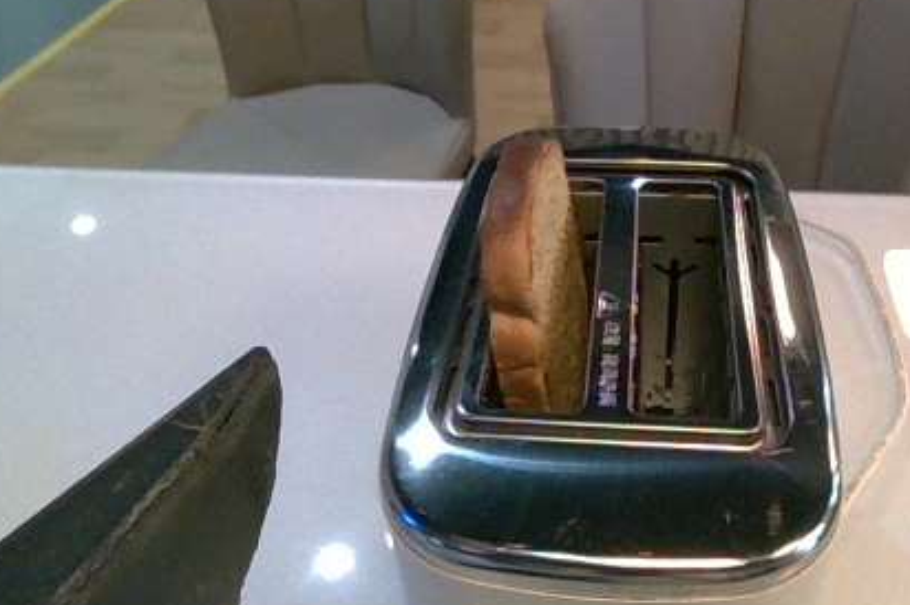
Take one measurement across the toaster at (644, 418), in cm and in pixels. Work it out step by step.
Physical span ≈ 15.0 cm
Opposite edges: (389, 418), (833, 418)
Apparent span = 833 − 389 = 444 px
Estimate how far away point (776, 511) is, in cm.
26.6
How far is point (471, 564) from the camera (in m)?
0.26
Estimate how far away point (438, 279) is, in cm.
36.1
